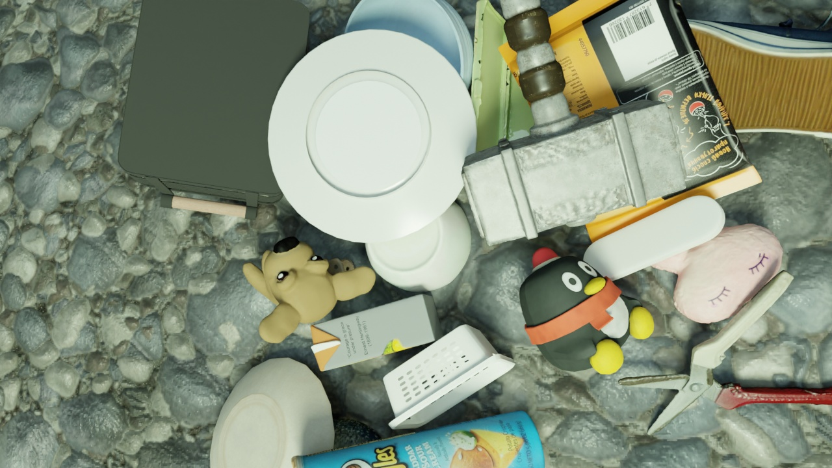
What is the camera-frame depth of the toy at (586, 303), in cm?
56.4
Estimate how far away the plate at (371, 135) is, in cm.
57.9
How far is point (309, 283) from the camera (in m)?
0.575
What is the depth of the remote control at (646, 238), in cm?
56.9
